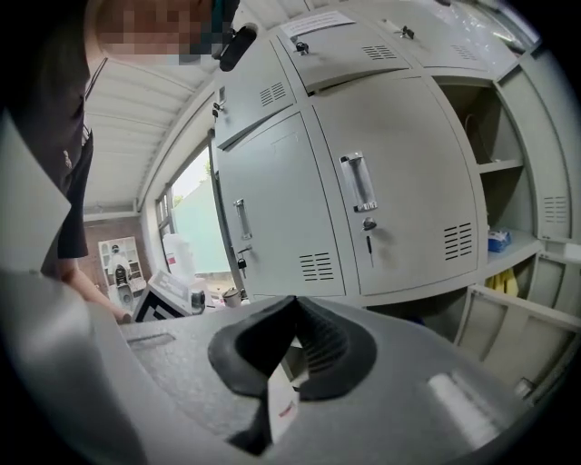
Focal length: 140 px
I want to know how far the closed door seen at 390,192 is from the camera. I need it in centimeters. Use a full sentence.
Relative to the camera, the closed door seen at 390,192 sits at a depth of 20.7 cm.
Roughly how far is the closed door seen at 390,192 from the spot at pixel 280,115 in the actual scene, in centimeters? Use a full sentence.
A straight line from the closed door seen at 390,192 to the spot at pixel 280,115 would be 30.2 cm long.
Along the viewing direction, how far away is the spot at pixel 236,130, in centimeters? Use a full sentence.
From the lens, the spot at pixel 236,130 is about 32.0 cm away.
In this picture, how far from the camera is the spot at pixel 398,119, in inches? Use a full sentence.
Measured from the camera, the spot at pixel 398,119 is 7.0 in away.
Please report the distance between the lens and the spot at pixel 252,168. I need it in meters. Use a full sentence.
Looking through the camera, the spot at pixel 252,168 is about 0.327 m away.
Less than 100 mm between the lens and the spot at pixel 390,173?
No.
